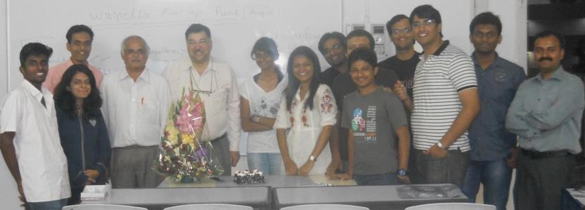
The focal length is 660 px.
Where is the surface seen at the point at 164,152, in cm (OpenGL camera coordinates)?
(-75, -28, -388)

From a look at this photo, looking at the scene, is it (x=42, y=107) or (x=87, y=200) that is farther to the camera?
(x=42, y=107)

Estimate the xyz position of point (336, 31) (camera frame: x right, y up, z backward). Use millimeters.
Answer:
(345, 572, -5160)

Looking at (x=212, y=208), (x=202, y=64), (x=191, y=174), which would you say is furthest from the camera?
(x=202, y=64)

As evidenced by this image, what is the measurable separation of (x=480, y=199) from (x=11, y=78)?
12.2 ft

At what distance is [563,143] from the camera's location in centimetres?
402

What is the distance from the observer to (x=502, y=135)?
4.32 metres

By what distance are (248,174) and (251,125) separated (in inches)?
45.8

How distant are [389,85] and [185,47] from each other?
1691 millimetres

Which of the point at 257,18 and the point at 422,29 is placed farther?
the point at 257,18

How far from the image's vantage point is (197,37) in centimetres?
507

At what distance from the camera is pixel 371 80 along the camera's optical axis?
4219 millimetres

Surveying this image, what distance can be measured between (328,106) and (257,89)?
715 mm

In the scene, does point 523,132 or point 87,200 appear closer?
point 87,200

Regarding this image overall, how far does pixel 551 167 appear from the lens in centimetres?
404

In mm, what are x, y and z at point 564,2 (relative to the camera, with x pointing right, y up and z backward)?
(2946, 1110, -7176)

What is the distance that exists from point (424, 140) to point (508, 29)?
1.59m

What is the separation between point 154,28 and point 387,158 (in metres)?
2.18

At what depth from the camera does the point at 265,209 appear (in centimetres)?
309

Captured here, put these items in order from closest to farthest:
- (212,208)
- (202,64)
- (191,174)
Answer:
(212,208), (191,174), (202,64)

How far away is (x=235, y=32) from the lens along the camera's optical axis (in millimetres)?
5188

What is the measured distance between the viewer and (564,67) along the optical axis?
5.75 m

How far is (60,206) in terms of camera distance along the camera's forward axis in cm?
395
